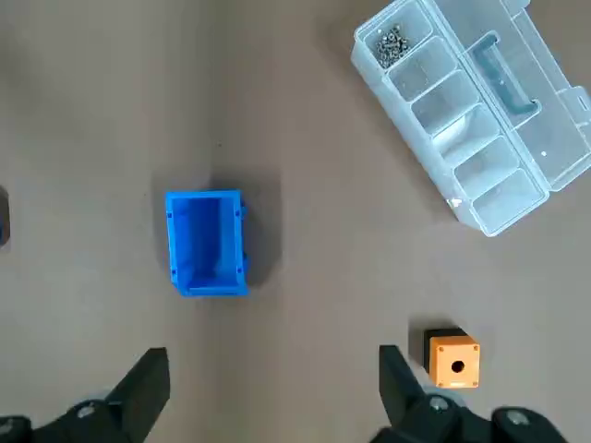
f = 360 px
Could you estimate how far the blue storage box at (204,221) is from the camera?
61.8 centimetres from the camera.
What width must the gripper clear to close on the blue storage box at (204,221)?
That'd be about 11.2 centimetres.
